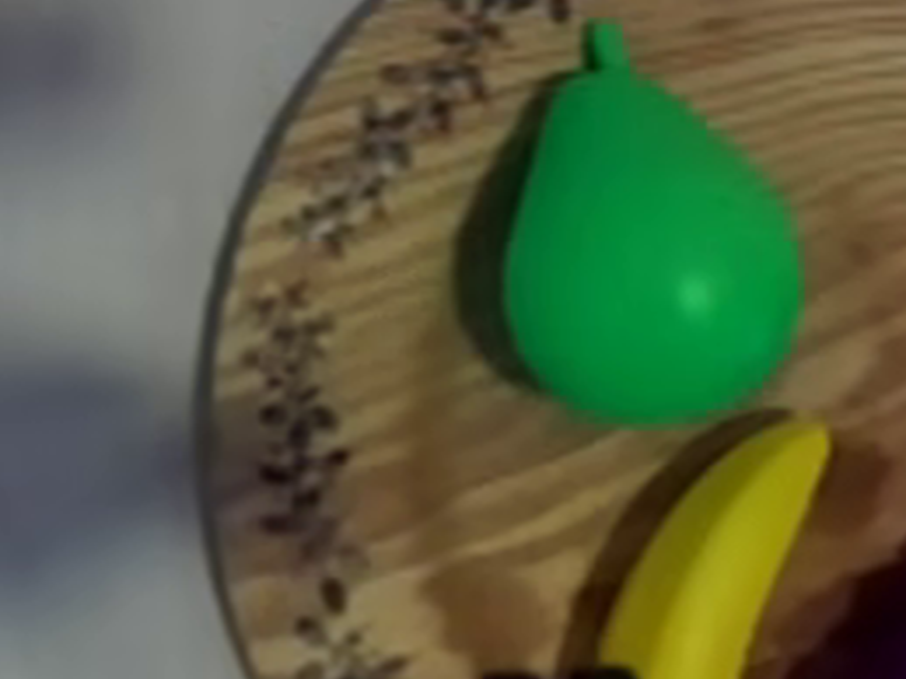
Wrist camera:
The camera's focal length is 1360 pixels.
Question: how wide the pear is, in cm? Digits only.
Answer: 6.8

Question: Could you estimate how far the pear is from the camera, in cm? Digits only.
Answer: 30.0

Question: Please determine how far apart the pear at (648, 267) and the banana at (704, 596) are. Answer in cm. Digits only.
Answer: 8.5

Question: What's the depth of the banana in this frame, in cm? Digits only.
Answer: 33.3

